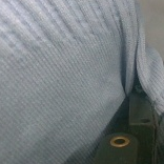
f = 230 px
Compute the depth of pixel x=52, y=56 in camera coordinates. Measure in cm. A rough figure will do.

9 centimeters

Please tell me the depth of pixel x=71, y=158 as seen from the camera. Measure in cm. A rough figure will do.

9 centimeters

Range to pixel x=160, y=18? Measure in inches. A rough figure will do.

7 inches

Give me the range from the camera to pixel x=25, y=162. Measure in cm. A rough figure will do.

9 centimeters

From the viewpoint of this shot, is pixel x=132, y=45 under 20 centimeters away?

yes

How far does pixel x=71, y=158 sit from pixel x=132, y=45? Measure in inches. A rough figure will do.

2 inches

